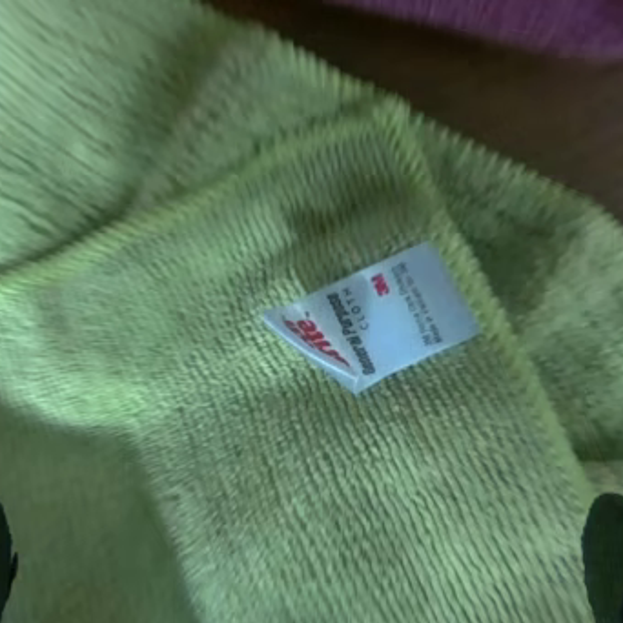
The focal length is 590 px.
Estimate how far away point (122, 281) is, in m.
0.125
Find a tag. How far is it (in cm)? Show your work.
Location: (388, 317)
Edges: (305, 355), (453, 283)
Apparent span = √((453 − 305)² + (355 − 283)²) = 165 px
Actual span ≈ 3.1 cm
Depth = focal length × actual span / apparent span = 590 × 3.1 / 165 = 11.1 cm
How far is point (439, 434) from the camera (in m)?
0.109
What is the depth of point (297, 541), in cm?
11.2
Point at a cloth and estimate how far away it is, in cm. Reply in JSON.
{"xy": [137, 173], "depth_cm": 12.4}
